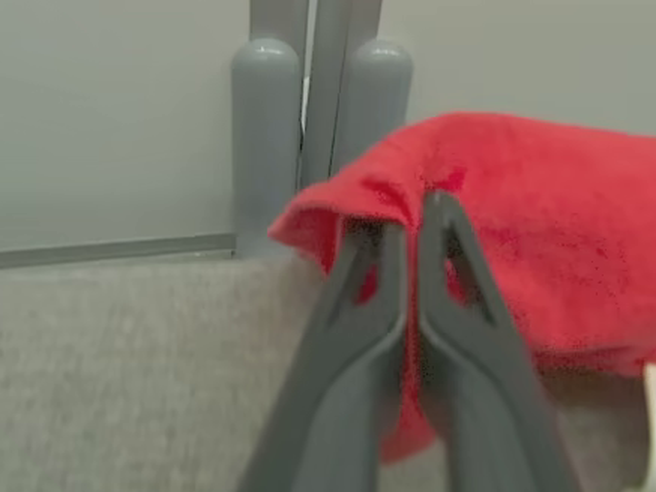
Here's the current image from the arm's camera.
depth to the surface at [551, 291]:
14 centimetres
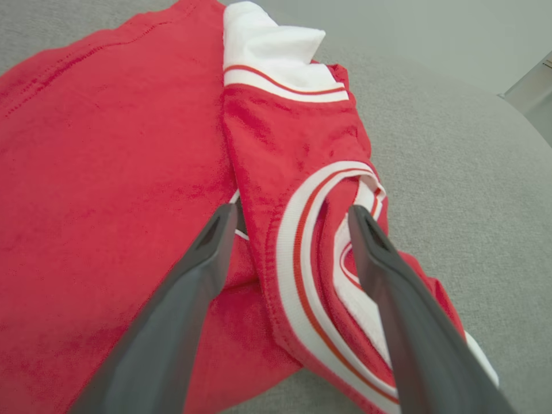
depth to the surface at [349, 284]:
13 centimetres
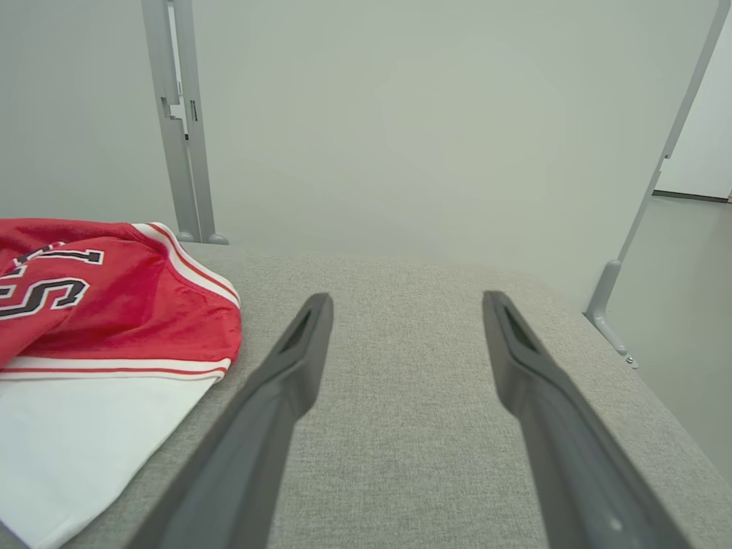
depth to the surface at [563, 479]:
6 centimetres
